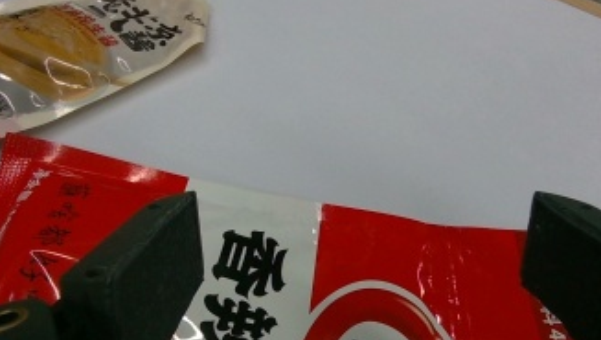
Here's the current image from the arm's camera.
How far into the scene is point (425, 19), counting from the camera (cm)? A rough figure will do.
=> approx. 29 centimetres
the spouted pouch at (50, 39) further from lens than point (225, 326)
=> yes
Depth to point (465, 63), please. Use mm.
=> approx. 260 millimetres
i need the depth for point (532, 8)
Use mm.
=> approx. 322 millimetres
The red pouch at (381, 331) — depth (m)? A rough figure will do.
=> approx. 0.14 metres
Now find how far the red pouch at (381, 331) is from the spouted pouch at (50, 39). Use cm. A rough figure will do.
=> approx. 20 centimetres
